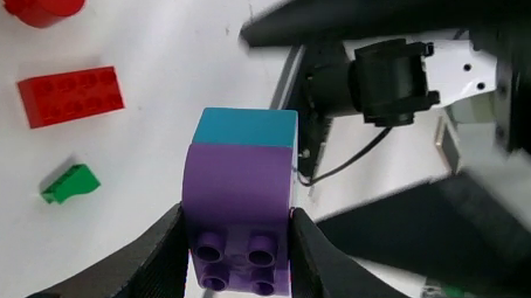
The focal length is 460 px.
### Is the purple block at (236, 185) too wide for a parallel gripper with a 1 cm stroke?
yes

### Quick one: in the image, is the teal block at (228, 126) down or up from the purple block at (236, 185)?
up

